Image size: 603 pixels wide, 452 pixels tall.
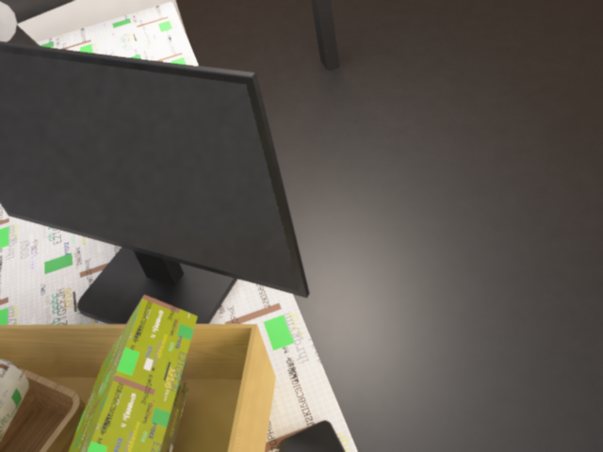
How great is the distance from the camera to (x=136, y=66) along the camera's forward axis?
2.168 feet

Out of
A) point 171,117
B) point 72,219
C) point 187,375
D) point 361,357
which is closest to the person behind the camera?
point 171,117

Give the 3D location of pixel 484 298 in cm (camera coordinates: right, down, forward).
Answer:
(47.3, 18.6, 168.9)

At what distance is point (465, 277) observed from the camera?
174.6 cm

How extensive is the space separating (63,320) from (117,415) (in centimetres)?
44.9

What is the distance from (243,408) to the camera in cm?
71.0

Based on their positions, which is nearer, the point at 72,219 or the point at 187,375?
the point at 187,375

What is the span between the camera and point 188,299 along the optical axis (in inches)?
38.05

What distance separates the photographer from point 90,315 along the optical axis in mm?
978

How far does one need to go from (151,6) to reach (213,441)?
1.253m

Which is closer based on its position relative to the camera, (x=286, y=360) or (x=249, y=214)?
(x=249, y=214)

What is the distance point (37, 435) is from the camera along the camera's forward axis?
85.1 cm

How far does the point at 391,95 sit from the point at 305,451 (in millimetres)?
1793

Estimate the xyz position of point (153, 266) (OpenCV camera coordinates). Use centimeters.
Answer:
(-22.1, 6.0, 97.6)

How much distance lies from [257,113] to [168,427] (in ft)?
1.287

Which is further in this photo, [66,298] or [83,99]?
[66,298]

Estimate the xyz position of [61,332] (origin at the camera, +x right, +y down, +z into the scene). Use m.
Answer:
(-0.304, 0.136, 0.830)

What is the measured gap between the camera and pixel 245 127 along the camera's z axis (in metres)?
0.654

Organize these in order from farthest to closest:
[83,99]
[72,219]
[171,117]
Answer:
[72,219]
[83,99]
[171,117]

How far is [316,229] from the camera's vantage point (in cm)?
196.1

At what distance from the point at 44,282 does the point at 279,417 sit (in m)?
0.475

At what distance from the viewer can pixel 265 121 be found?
641 mm

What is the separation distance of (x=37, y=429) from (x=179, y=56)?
3.024 feet
